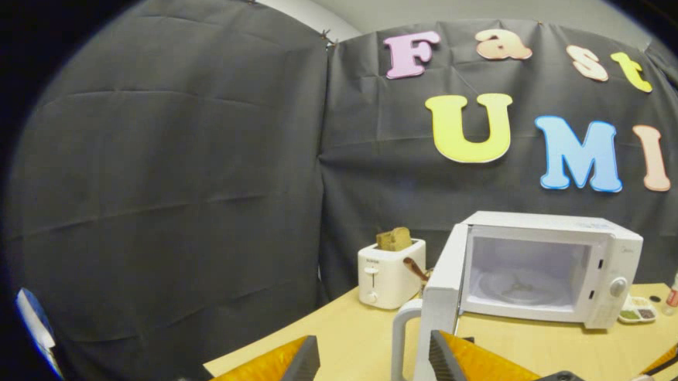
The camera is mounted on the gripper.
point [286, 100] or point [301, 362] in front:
point [301, 362]
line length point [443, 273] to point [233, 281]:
76.2 centimeters
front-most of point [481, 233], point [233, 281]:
point [481, 233]
